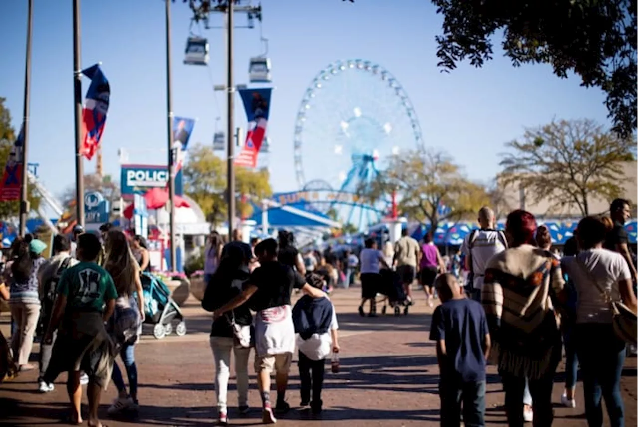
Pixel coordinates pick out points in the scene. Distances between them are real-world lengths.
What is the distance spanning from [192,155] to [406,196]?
19.3 m

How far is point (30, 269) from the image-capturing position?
1108cm

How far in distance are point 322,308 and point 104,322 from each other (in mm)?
2030

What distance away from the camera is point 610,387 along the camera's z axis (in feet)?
21.0

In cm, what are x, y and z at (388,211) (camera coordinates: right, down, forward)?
(471, -14, 6253)

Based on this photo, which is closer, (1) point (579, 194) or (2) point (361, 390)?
(2) point (361, 390)

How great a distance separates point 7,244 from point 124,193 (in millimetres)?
5199

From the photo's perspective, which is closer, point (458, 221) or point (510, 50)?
point (510, 50)

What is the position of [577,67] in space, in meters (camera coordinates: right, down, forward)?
(2.16, -1.22, 7.66)

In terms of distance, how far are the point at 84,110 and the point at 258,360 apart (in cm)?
1185

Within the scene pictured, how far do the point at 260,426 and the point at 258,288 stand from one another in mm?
1205

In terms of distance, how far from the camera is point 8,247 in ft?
62.5

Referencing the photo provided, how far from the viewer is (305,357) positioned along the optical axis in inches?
345

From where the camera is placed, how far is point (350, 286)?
4112 centimetres

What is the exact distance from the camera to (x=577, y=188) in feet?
142

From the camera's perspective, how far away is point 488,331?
20.3ft

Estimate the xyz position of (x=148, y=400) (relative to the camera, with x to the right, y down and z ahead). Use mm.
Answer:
(-1779, 1947, 9547)

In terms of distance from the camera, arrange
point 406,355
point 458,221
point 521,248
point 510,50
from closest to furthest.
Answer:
1. point 521,248
2. point 510,50
3. point 406,355
4. point 458,221

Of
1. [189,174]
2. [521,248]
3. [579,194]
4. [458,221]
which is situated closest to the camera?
[521,248]

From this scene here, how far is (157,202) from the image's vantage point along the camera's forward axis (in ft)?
106

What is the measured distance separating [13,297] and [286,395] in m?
3.71

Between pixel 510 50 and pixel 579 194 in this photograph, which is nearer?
pixel 510 50

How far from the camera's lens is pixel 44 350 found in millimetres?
10195
